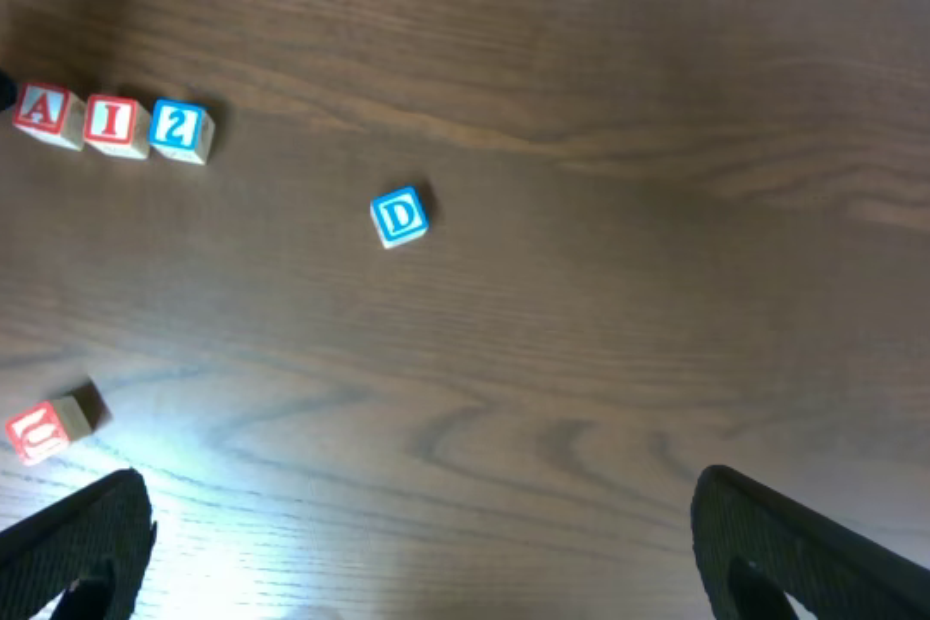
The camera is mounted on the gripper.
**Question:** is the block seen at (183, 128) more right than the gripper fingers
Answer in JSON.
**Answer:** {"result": false}

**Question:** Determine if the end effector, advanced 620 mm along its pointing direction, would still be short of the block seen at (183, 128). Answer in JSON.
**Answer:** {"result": false}

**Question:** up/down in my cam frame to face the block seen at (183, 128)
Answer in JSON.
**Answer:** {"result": "up"}

